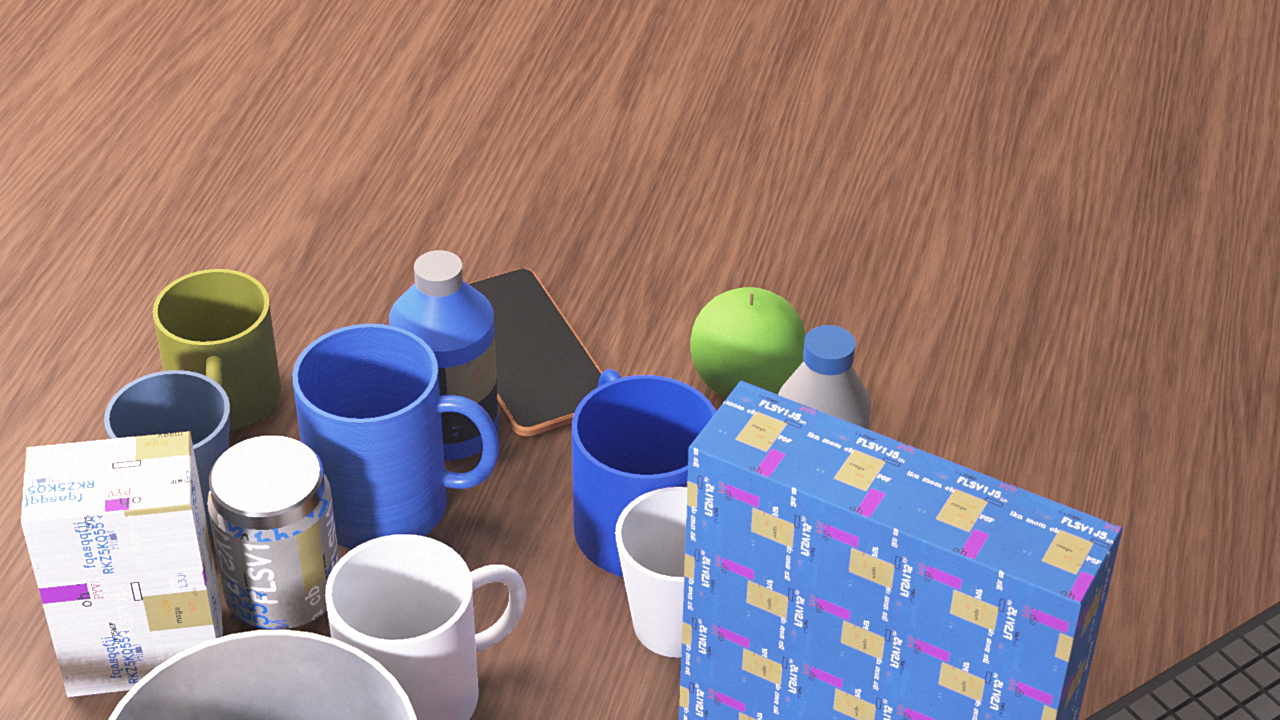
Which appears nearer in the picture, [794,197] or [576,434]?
[576,434]

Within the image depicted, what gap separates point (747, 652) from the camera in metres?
1.137

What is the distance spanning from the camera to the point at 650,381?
1369 millimetres

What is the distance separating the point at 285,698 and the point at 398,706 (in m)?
0.090

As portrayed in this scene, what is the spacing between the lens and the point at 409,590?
1290 millimetres

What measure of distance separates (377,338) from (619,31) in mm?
529

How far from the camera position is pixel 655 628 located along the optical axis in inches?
51.19

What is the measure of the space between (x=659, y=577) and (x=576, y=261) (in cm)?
39.1

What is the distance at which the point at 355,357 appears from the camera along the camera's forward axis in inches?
54.32

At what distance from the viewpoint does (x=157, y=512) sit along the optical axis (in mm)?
1200

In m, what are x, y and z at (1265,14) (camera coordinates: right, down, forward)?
(0.526, -0.291, 1.837)

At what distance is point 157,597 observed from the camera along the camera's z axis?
1.245 metres

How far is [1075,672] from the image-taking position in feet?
3.452

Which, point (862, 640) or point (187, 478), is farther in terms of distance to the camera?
point (187, 478)

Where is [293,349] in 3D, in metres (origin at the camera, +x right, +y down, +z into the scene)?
(-0.241, -0.007, 1.518)

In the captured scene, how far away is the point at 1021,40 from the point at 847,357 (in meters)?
0.618

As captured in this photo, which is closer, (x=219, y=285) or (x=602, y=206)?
(x=219, y=285)

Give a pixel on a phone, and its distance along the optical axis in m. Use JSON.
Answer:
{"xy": [535, 354], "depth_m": 1.504}
